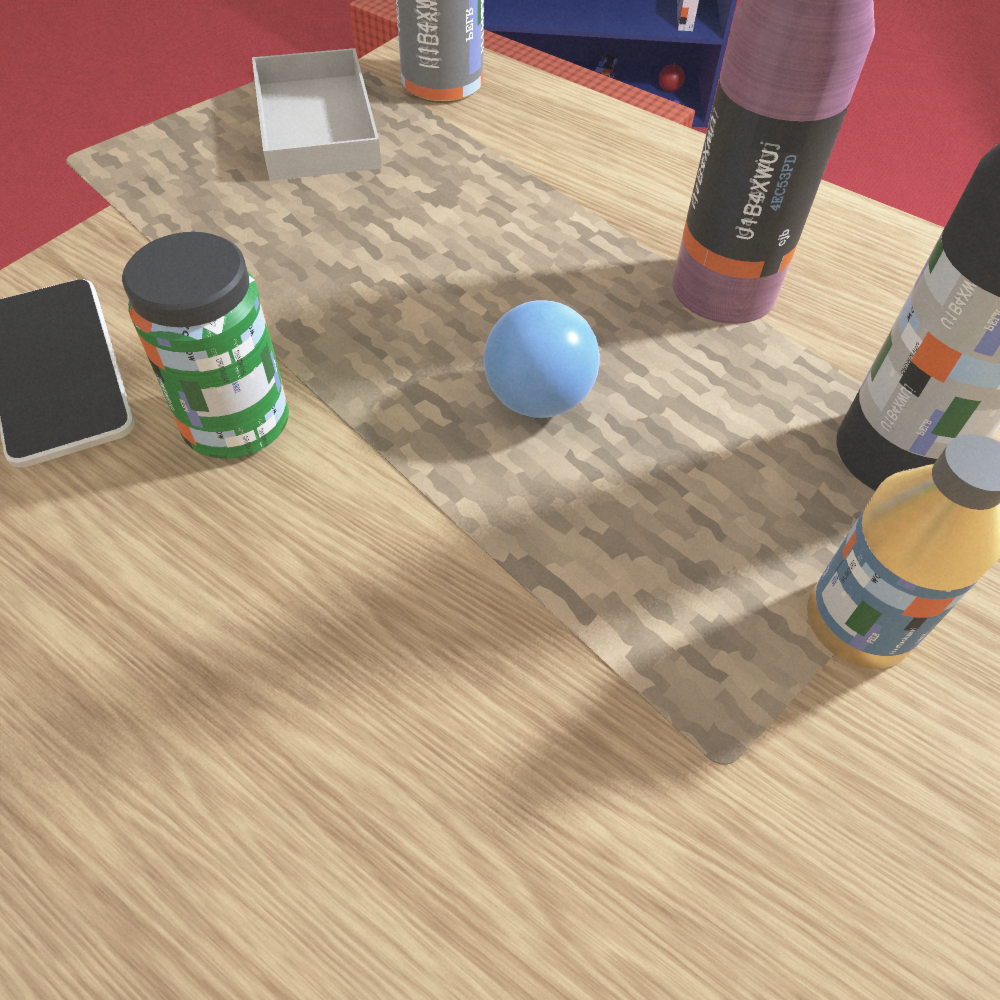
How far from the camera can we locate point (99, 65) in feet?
7.926

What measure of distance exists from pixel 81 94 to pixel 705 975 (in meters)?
2.660

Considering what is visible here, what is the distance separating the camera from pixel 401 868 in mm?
383

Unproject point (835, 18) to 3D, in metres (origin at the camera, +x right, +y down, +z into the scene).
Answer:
(0.173, -0.248, 0.438)

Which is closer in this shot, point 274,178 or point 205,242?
point 205,242

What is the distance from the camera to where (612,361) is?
0.573 m

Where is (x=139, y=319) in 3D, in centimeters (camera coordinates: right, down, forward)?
(-18.5, -9.3, 43.8)

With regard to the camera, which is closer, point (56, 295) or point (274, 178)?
point (56, 295)

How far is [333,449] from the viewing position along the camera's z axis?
524 millimetres

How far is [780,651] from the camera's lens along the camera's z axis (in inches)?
17.71

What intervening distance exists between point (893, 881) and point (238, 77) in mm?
2593

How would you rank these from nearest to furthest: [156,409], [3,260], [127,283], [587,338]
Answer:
[127,283] → [587,338] → [156,409] → [3,260]

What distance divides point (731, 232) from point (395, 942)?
0.444 meters

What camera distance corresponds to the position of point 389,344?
57.8 centimetres

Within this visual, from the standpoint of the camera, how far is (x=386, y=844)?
38.9 centimetres

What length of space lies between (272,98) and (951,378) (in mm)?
608

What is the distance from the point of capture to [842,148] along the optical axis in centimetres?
225.7
